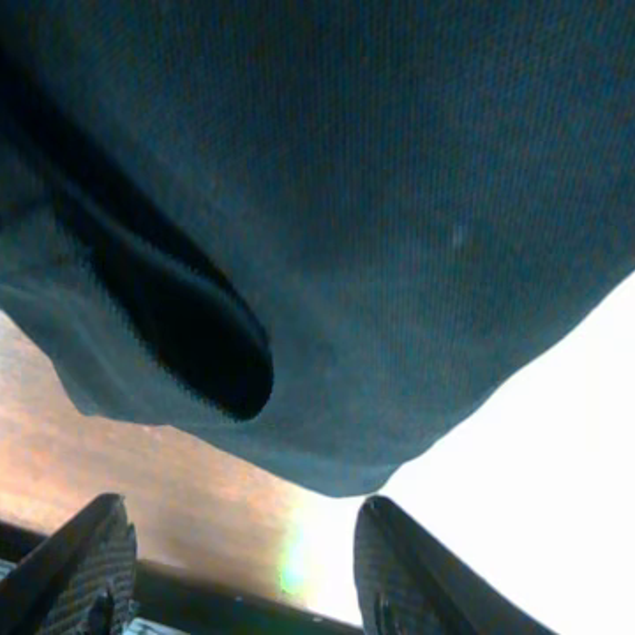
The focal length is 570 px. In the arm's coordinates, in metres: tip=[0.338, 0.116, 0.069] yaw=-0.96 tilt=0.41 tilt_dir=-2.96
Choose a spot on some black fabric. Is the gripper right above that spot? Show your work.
Black fabric: pixel (448, 173)
Where the gripper would land: (274, 354)
Gap right in the image ≈ 0.024 m
Gap up in the image ≈ 0.046 m
Image right, in the arm's axes = (cos(yaw), sin(yaw)) = (cos(-0.96), sin(-0.96)) = (0.574, -0.819)
Image up, in the arm's axes = (-sin(yaw), cos(yaw)) = (0.819, 0.574)
Move = gap right × image right + gap up × image up = 0.024 × (0.574, -0.819) + 0.046 × (0.819, 0.574) = (0.051, 0.007) m
Target = tip + move = (0.338, 0.116) + (0.051, 0.007) = (0.389, 0.123) m
Distance to move = √(0.051² + 0.007²) = 0.051 m
Lined up (within 0.02 m)? 0.051 ≥ 0.02, so no
